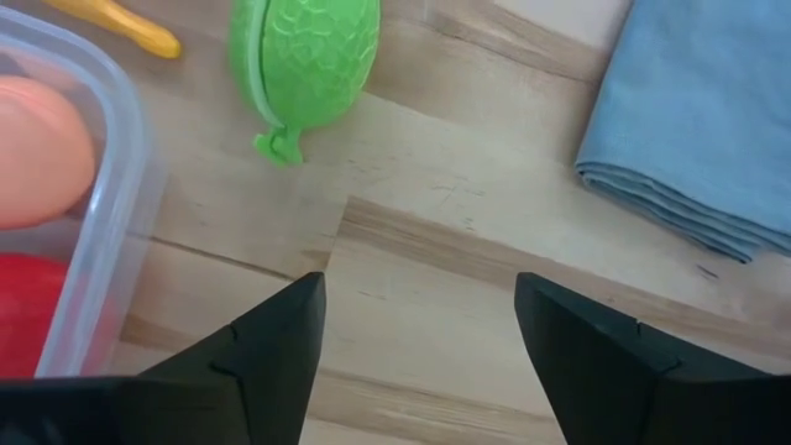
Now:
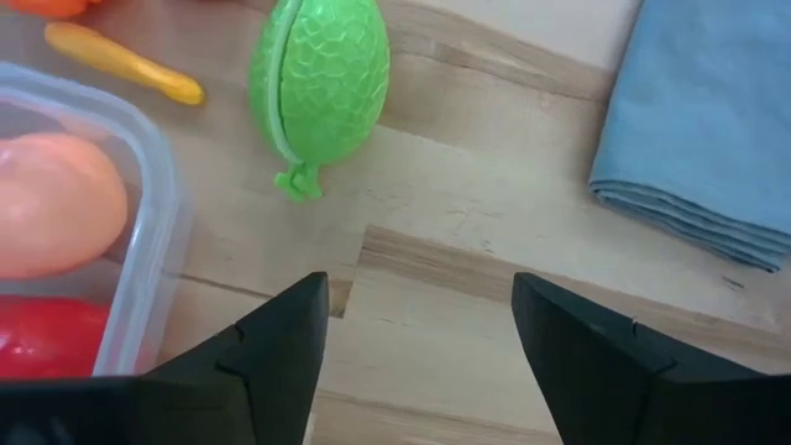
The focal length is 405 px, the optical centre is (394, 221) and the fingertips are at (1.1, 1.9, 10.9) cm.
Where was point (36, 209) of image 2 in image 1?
out of view
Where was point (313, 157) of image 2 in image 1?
[295, 121]
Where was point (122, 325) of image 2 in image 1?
[82, 286]
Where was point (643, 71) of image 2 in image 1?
[639, 55]
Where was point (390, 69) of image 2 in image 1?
[380, 33]
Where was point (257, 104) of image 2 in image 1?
[237, 60]
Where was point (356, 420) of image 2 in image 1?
[330, 392]
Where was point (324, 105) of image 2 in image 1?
[308, 64]
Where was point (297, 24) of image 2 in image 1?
out of view
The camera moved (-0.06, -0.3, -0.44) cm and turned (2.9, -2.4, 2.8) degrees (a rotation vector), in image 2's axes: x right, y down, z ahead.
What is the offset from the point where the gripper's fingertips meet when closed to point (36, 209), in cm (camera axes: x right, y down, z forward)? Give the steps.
Same point in image 1: out of view, so can't triangulate
Depth ≈ 12.4 cm
Right of the camera = (x - centre x) × depth / focal length = (36 - 394) × 12.4 / 405 = -11.0 cm
Down from the camera = (y - centre y) × depth / focal length = (209 - 221) × 12.4 / 405 = -0.4 cm
From the fingertips = (right, down, depth) - fingertips = (-11.0, -0.4, 12.4) - (1.1, 1.9, 10.9) = (-12.1, -2.3, 1.5) cm
Between the fingers? no
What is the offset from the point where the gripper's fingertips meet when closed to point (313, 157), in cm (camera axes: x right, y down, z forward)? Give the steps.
Same point in image 1: (295, 121)
Lens distortion: small
Corrected for the turn = (295, 121) rotated by (-2.9, 2.4, -2.8) degrees = (310, 148)
Disparity in y = 148 - 157 = -9 px, too small to triangulate
Depth ≈ 15.0 cm
Right of the camera = (x - centre x) × depth / focal length = (313 - 394) × 15.0 / 405 = -3.0 cm
Down from the camera = (y - centre y) × depth / focal length = (157 - 221) × 15.0 / 405 = -2.4 cm
From the fingertips = (right, down, depth) - fingertips = (-3.0, -2.4, 15.0) - (1.1, 1.9, 10.9) = (-4.1, -4.3, 4.1) cm
Between the fingers? no
